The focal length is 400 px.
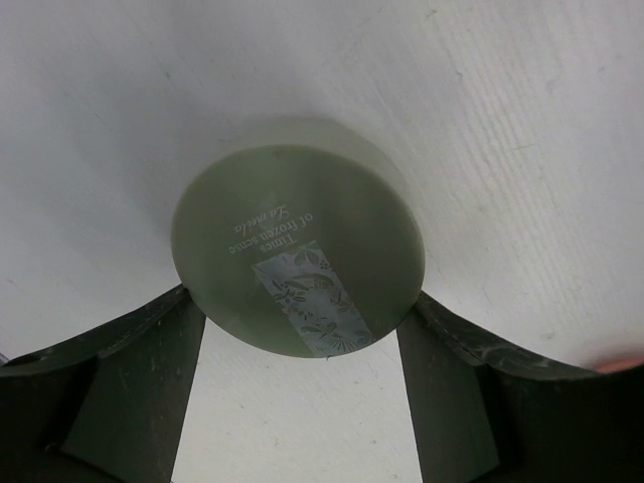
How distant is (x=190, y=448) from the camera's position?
23.0 centimetres

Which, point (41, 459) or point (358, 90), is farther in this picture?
point (358, 90)

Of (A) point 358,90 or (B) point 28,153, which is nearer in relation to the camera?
(A) point 358,90

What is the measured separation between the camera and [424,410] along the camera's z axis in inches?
4.27

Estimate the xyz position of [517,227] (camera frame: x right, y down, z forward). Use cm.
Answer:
(7.0, -0.6, 13.5)

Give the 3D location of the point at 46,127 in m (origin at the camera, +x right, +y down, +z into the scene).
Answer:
(-0.092, -0.040, 0.134)

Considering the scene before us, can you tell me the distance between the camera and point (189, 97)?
0.405 feet

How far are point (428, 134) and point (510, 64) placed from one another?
0.093 ft

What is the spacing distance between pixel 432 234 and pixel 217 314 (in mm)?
78

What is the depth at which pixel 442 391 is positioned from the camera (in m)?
0.09

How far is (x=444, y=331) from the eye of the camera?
0.09m

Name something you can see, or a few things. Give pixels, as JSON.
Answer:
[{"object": "clear round jar", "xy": [297, 247]}]

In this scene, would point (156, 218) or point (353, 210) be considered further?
point (156, 218)

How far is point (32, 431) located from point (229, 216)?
0.06 metres

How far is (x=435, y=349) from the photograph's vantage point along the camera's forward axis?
0.10 m

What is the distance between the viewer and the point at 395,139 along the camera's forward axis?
0.12 metres

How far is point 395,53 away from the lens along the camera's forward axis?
4.37 inches

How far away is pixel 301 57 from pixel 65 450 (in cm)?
10.9
